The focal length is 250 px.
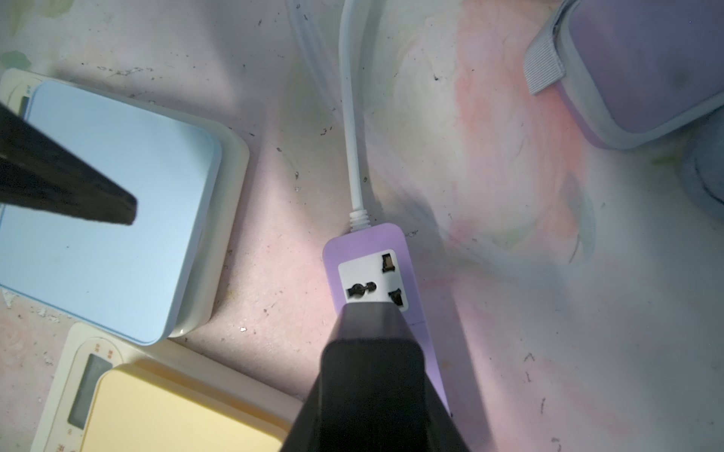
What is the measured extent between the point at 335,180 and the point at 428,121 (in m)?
0.075

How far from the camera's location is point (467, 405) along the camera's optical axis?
0.172 m

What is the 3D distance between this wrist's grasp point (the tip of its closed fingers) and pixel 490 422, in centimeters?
13.2

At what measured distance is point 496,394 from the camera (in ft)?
0.563

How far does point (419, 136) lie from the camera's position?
175mm

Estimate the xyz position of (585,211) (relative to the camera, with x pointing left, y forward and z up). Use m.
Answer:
(-0.146, 0.169, 0.015)

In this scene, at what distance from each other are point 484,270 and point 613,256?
84 millimetres

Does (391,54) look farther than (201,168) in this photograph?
Yes

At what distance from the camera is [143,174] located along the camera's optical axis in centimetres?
15.2

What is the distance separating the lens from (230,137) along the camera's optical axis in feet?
0.544

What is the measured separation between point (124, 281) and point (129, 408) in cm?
7.2

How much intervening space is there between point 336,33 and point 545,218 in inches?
7.36

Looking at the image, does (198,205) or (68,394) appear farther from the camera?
(68,394)

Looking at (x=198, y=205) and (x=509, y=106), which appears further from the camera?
(x=509, y=106)

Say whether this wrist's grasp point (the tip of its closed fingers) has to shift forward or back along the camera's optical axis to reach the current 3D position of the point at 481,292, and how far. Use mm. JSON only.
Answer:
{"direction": "forward", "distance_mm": 77}

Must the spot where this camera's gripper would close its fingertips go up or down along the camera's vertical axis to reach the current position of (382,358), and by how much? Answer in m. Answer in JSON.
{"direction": "up", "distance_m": 0.021}

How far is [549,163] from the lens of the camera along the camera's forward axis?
0.170 metres

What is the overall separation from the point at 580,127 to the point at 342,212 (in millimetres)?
164

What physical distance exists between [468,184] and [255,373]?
195mm

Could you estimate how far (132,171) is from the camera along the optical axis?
153 mm

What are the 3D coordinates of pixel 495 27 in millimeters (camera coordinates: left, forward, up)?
(-88, 173, 131)

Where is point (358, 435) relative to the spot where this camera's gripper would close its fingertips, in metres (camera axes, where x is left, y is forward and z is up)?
(0.002, -0.032, 0.004)

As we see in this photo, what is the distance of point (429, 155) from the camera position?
0.574ft

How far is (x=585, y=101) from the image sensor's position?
0.140m

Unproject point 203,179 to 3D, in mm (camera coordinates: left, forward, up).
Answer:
(96, 150, 30)
